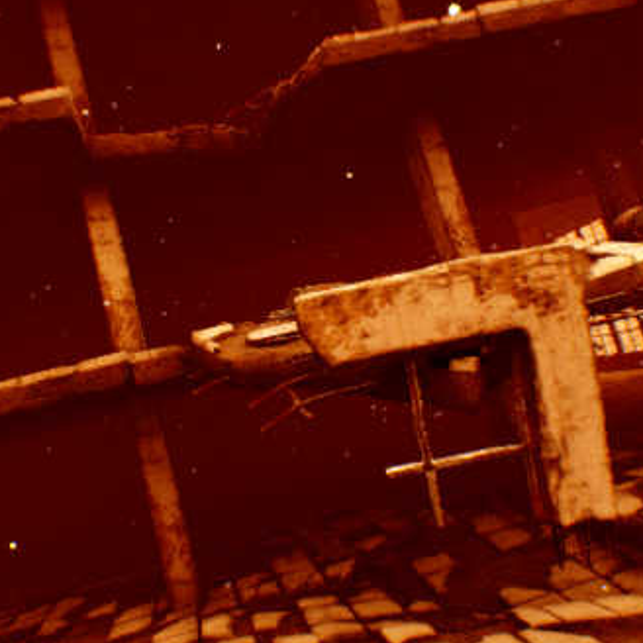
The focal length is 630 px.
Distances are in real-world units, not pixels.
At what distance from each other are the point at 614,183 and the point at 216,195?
8.18 metres

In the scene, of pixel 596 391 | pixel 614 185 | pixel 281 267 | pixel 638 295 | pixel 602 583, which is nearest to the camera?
pixel 596 391

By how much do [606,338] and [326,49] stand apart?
50609mm

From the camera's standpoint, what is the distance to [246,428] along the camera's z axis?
16.0 metres

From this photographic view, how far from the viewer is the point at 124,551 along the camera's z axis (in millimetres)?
12042

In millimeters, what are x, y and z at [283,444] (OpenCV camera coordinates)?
(-1061, 3080, 16146)

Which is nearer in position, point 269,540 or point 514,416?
point 514,416

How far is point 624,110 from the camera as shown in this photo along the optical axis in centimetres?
1244

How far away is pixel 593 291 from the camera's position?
5.61 meters

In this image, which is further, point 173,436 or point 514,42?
point 173,436

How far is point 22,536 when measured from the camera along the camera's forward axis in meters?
14.5

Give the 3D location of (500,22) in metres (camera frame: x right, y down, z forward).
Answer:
(2.11, -3.61, 7.68)

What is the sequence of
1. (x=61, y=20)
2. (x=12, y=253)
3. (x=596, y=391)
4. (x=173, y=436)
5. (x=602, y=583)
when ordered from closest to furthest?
(x=596, y=391), (x=602, y=583), (x=61, y=20), (x=12, y=253), (x=173, y=436)

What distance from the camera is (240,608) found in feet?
24.1

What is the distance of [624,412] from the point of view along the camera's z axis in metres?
14.0

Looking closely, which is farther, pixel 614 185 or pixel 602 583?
pixel 614 185

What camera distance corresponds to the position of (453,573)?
8.28m

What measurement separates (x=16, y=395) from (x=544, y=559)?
6.51 m

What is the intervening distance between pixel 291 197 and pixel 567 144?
20.2ft

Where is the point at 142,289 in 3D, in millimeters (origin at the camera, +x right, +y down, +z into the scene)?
(-4730, -867, 15882)

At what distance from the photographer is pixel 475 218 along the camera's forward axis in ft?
59.6

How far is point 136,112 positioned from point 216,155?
5280mm

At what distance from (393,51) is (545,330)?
4.81m
